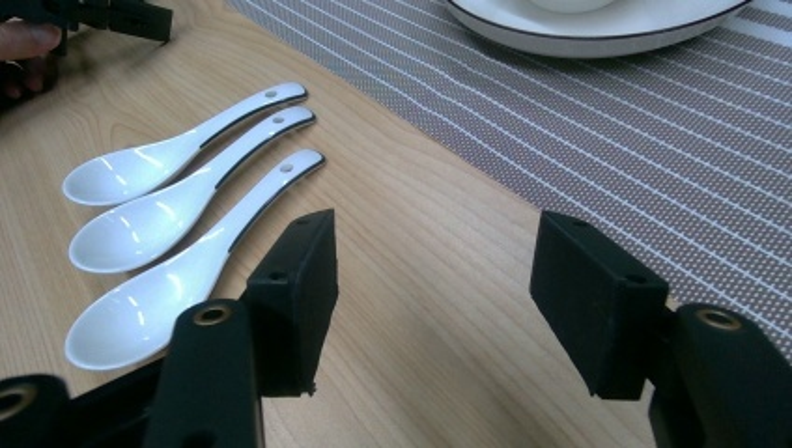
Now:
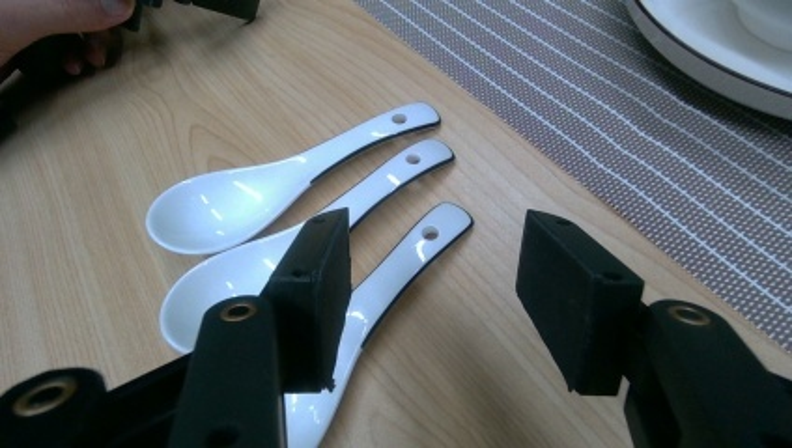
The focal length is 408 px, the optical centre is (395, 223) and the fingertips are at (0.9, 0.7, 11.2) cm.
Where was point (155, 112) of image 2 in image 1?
[84, 119]
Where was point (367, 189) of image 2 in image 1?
[241, 144]
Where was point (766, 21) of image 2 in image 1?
out of view
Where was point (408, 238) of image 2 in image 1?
[270, 173]
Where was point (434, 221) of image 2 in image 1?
[291, 160]
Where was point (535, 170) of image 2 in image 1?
[376, 119]
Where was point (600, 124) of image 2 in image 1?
[426, 79]
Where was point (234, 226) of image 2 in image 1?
[137, 188]
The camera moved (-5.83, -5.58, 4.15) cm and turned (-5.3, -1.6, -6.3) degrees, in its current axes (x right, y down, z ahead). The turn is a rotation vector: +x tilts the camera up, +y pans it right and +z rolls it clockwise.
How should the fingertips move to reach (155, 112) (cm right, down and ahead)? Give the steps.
Match in image 1: (84, 119)
Lens distortion: small
Corrected for the turn = (84, 119) rotated by (5.3, 1.6, 6.3) degrees = (107, 47)
Shift in y = 47 - 112 = -65 px
Pixels from centre = 47 - 223 = -176 px
Depth = (focal length * move down - pixels from centre * move ahead) / shift = (408 * (-5.58) - (-176) * 4.15) / (-65) = (-2276.64 - (-730.4)) / (-65) = -1546.24 / (-65) = 23.8 cm
Right of the camera = (x - centre x) * depth / focal length = (155 - 395) * 23.8 / 408 = -14.0 cm
Down from the camera = (y - centre y) * depth / focal length = (112 - 223) * 23.8 / 408 = -6.5 cm
Offset = (right, down, depth) - fingertips = (-14.0, -6.5, 23.8) - (0.9, 0.7, 11.2) = (-14.9, -7.2, 12.6) cm
Between the fingers? no
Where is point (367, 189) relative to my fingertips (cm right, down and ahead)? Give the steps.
Match in image 1: (241, 144)
Lens distortion: small
Corrected for the turn = (241, 144) rotated by (5.3, 1.6, 6.3) degrees = (262, 89)
Shift in x = 262 - 367 = -105 px
Pixels from centre = 262 - 395 = -133 px
Depth = (focal length * move right - pixels from centre * move ahead) / shift = (408 * (-5.83) - (-133) * 4.15) / (-105) = (-2378.64 - (-551.95)) / (-105) = -1826.69 / (-105) = 17.4 cm
Right of the camera = (x - centre x) * depth / focal length = (367 - 395) * 17.4 / 408 = -1.2 cm
Down from the camera = (y - centre y) * depth / focal length = (189 - 223) * 17.4 / 408 = -1.4 cm
Offset = (right, down, depth) - fingertips = (-1.2, -1.4, 17.4) - (0.9, 0.7, 11.2) = (-2.1, -2.1, 6.2) cm
Between the fingers? no
